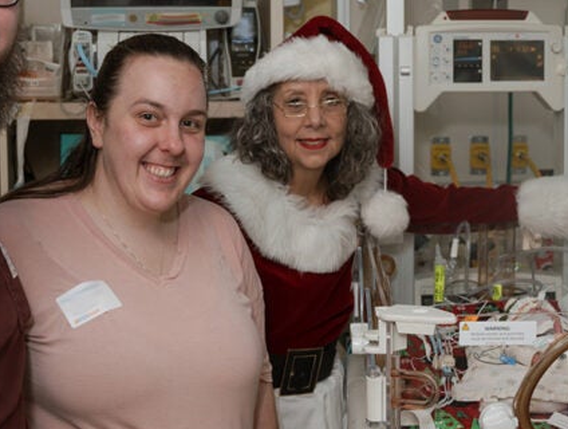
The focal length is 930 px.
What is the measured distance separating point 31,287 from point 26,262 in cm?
4

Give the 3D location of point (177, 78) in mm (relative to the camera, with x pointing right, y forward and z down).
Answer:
(-171, 1520, -222)

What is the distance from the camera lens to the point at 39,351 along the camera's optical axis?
140 centimetres

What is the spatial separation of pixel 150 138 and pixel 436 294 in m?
0.87

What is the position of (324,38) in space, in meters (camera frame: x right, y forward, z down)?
(0.09, 2.11, -0.40)

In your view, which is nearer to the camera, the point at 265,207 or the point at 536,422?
the point at 536,422

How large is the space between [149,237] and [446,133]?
1981 mm

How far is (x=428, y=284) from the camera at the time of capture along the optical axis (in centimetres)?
215

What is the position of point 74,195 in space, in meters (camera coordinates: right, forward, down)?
(-0.34, 1.57, -0.03)

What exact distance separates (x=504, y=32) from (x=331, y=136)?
0.75 metres

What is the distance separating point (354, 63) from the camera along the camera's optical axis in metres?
2.08

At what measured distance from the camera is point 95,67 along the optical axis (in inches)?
114

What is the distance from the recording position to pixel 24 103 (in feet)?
9.37

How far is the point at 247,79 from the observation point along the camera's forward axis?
2.13 meters

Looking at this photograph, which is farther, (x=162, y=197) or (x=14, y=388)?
(x=162, y=197)

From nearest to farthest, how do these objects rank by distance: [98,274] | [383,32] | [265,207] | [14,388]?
[14,388] → [98,274] → [265,207] → [383,32]

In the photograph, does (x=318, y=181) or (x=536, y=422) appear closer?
(x=536, y=422)

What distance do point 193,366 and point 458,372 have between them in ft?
1.37

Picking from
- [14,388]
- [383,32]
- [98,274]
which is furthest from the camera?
[383,32]

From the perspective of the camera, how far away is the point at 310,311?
1.97 metres

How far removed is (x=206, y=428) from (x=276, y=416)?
27 centimetres

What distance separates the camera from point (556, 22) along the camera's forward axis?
3.33 m

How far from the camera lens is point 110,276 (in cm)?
147
